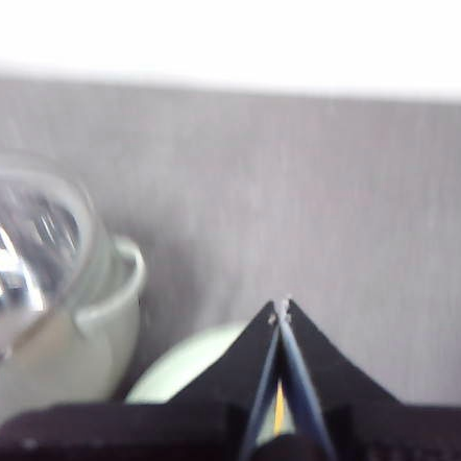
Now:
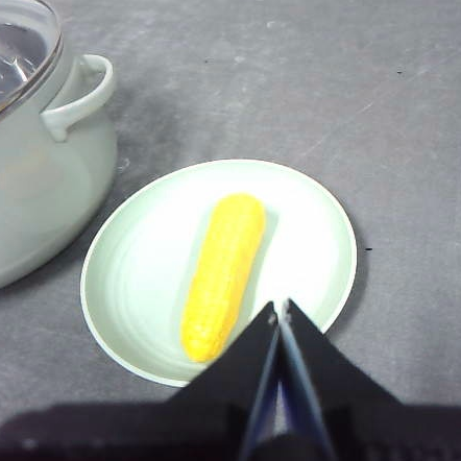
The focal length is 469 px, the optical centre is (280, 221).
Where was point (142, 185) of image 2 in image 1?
[161, 345]
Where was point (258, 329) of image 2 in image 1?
on the gripper
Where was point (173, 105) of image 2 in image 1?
[193, 252]
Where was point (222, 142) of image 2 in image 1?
[240, 292]
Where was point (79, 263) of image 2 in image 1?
hidden
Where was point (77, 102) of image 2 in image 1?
[110, 304]
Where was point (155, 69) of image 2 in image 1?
[176, 209]
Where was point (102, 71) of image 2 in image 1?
[133, 262]
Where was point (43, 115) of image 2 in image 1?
[76, 318]
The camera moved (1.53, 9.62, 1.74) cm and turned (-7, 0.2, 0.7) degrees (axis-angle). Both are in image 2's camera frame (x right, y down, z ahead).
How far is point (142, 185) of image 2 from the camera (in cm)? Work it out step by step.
Same point in image 1: (161, 345)
Lens distortion: small
Without the rotation = (161, 345) rotated by (7, -0.2, -0.7) degrees = (163, 287)
Disparity in y = 287 - 185 = 102 px
Pixels from centre = 287 - 221 = 66 px
Depth = (focal length * move down - pixels from centre * move ahead) / disparity = (469 * 9.62 - 66 * 1.74) / 102 = (4511.78 - 114.84) / 102 = 4396.94 / 102 = 43.1 cm
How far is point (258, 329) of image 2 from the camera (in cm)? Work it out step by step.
Same point in image 1: it moves with the camera, so can't triangulate
Depth by eye: about 10.9 cm
